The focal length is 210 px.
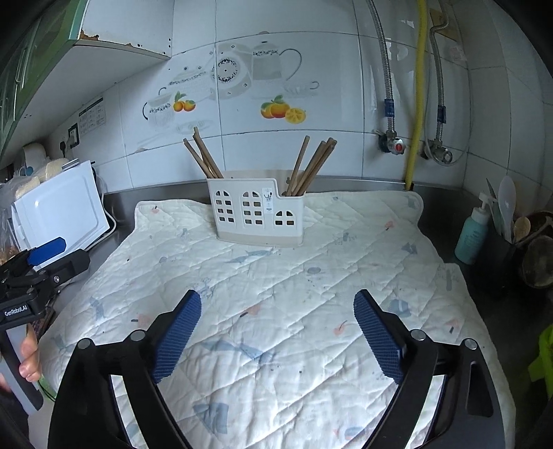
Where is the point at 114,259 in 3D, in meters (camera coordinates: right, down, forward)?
(-0.394, 0.061, 0.408)

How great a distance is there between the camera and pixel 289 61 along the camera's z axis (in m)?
0.35

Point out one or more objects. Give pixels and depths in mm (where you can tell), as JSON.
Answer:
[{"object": "white utensil caddy", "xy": [258, 217], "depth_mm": 413}, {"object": "yellow hose", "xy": [419, 103], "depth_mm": 317}, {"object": "white appliance", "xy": [65, 207]}, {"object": "teal pump bottle", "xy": [471, 235]}, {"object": "quilted mat", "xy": [276, 283], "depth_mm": 340}]

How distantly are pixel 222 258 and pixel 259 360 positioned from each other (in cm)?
22.7

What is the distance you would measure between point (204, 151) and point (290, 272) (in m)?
0.27

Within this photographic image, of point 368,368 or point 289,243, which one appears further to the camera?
point 289,243

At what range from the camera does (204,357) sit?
0.22 meters

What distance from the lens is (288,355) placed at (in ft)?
0.74

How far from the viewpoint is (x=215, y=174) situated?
0.40 metres

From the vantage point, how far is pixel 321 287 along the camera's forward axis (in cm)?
32.6

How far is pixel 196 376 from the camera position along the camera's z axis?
197mm

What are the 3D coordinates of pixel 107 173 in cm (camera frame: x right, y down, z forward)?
(-57.3, -20.9, 53.3)

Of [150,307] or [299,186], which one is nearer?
[150,307]

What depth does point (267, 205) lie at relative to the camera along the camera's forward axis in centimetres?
39.6

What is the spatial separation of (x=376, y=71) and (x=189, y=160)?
1.665 feet

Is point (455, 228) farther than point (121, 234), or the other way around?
point (121, 234)

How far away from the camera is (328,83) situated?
36.7 centimetres

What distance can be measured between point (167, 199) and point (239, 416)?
1.788 ft
